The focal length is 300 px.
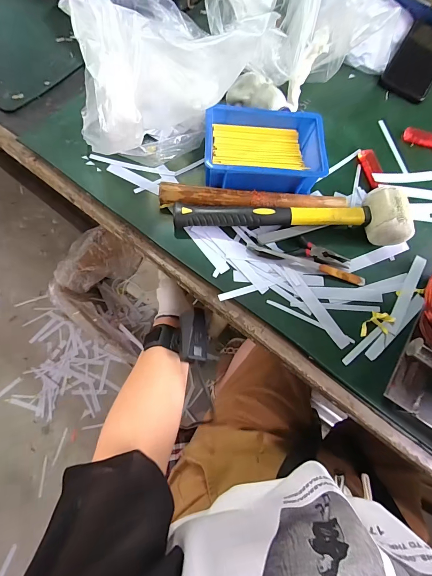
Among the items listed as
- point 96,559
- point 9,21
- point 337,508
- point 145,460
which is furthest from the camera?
point 9,21

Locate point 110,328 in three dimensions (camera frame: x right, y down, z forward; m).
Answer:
(-0.309, 0.118, 0.885)

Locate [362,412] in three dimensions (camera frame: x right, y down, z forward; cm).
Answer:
(15.9, 13.5, 32.7)

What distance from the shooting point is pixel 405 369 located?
1.019 feet

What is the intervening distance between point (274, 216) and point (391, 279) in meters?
0.167

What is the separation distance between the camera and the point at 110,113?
0.264m

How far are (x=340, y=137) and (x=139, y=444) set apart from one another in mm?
480

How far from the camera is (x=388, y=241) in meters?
0.357

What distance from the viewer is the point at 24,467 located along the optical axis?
0.945 m

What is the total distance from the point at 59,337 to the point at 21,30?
34.93 inches

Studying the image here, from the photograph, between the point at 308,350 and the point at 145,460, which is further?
the point at 308,350

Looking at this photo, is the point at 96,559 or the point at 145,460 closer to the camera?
the point at 96,559

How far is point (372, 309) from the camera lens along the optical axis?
0.356 metres

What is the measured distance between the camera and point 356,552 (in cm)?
19.0

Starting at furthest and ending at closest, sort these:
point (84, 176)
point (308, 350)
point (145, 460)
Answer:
point (84, 176) → point (308, 350) → point (145, 460)

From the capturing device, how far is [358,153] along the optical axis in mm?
423

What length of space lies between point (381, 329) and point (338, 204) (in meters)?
0.159

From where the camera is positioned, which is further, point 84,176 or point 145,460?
point 84,176

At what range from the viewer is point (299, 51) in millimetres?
411

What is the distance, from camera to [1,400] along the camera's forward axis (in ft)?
3.291

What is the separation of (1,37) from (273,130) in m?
0.437

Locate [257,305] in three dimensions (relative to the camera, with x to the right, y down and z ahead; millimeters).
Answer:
(48, 19, 342)

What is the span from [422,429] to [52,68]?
66.2cm
